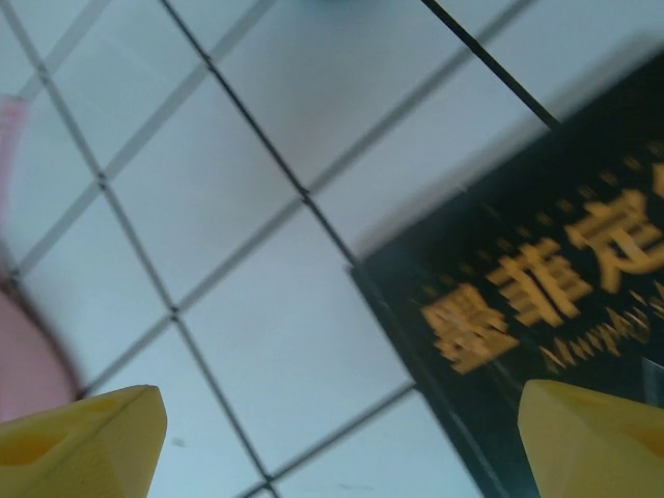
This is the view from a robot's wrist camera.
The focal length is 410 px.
Pixel column 588, row 58 has a depth from the camera of 159 mm.
Of pixel column 68, row 222 and pixel column 233, row 378, nearest the camera position is pixel column 233, row 378.
Taking depth into account, pixel column 588, row 58 and pixel column 214, row 77 are 180 mm apart.
The estimated depth of pixel column 593, row 311 from the camera is 144 mm.
Seen from the camera, pixel column 305, row 81 lies at a depth of 205 mm.
